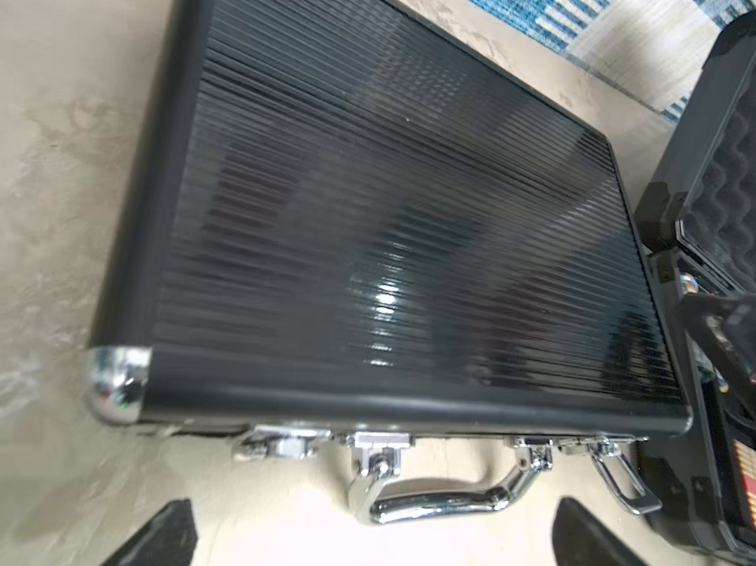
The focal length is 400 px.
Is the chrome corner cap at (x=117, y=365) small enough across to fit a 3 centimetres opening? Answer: Yes.
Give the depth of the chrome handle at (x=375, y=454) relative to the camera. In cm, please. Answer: It's roughly 15.9 centimetres from the lens.
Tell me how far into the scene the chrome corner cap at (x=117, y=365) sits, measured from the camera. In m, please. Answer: I'd estimate 0.101 metres.
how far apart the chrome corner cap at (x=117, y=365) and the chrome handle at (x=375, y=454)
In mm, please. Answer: About 97 millimetres, straight-line.
